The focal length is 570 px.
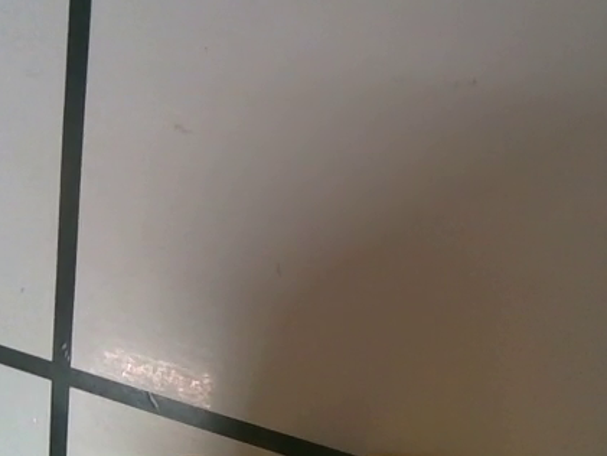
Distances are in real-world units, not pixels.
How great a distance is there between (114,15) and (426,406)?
75 mm

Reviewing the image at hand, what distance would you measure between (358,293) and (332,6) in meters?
0.04

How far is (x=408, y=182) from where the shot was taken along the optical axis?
0.263ft

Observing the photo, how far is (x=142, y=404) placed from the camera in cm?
9.8

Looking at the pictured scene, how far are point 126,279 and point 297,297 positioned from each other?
30mm

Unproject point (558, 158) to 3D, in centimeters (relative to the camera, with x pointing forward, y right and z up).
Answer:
(7.5, 3.3, 0.9)

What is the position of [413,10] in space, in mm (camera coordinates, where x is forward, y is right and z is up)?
(77, 14, 28)

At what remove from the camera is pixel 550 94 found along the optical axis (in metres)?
0.07

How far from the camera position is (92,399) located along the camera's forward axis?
100 millimetres

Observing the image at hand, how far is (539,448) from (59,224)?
0.08 metres

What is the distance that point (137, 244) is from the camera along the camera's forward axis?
0.303ft

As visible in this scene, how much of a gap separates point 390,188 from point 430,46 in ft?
0.06

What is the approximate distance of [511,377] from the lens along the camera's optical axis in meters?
0.08

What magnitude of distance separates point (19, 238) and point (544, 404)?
3.52 inches

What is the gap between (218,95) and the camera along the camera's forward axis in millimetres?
85

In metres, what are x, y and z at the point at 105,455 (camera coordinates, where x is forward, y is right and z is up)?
(0.102, -0.037, -0.043)

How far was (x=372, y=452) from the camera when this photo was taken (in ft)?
0.29

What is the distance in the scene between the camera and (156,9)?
0.09m
